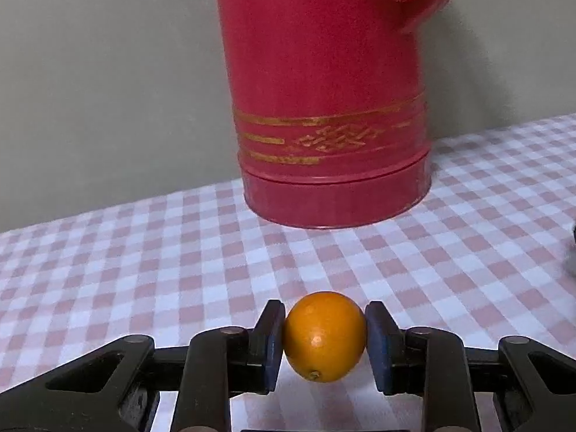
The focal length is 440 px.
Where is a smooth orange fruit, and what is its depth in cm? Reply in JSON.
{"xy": [324, 328], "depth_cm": 13.5}
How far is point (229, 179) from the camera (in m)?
0.421
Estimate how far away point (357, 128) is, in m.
0.274
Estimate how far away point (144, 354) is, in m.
0.088
